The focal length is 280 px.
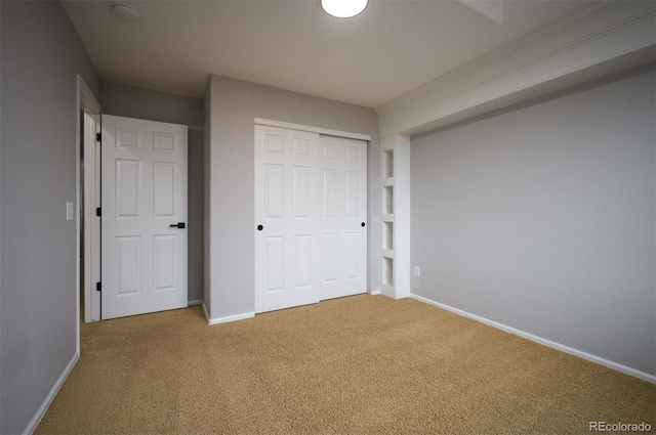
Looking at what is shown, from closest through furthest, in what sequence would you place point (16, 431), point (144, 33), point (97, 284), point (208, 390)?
point (16, 431) → point (208, 390) → point (144, 33) → point (97, 284)

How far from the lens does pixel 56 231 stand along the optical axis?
168cm

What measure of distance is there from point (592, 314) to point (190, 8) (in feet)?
11.6

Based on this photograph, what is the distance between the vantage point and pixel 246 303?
283cm

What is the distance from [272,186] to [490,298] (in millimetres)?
2476

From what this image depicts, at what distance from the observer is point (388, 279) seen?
3.71 metres

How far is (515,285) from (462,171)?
1.21 m

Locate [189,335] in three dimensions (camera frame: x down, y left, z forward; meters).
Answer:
(1.03, 1.22, 2.43)

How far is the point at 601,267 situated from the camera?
198 centimetres

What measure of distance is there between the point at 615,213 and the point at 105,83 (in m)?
4.57

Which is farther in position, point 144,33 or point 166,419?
point 144,33

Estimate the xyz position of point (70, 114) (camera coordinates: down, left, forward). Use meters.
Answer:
(-0.71, 1.78, 1.91)

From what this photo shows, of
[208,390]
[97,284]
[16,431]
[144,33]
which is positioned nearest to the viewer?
[16,431]

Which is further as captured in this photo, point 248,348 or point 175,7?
point 248,348

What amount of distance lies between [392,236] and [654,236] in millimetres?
2312

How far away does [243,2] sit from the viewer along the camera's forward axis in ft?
5.83

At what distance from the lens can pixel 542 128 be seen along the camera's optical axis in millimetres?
2291

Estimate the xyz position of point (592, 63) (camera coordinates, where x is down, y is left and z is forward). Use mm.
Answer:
(-1006, -1734, 1812)

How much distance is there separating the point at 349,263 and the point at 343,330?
1.14 m

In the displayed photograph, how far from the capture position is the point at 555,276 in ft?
7.30

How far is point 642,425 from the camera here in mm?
1423

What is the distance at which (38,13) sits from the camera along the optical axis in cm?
146

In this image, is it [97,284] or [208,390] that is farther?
[97,284]
